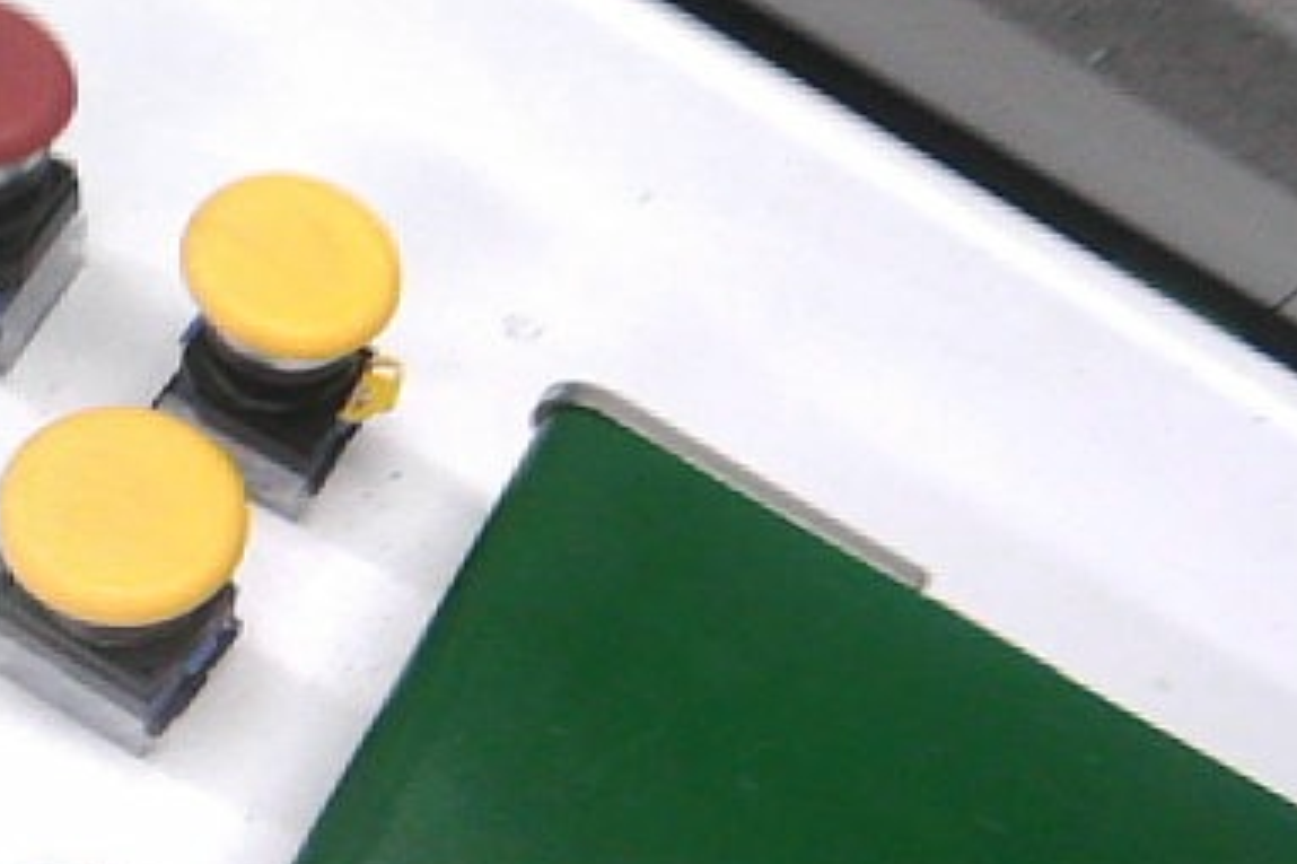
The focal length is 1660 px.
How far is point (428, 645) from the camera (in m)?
0.288
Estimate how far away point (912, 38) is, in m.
0.434
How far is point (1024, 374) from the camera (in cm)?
43.9
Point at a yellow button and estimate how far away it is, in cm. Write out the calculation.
Location: (116, 503)
Endpoints: (121, 408), (121, 625)
Apparent span = 625 - 408 = 217 px
True span ≈ 3.7 cm
Distance from the camera = focal length × true span / apparent span = 1660 × 3.7 / 217 = 28.3 cm
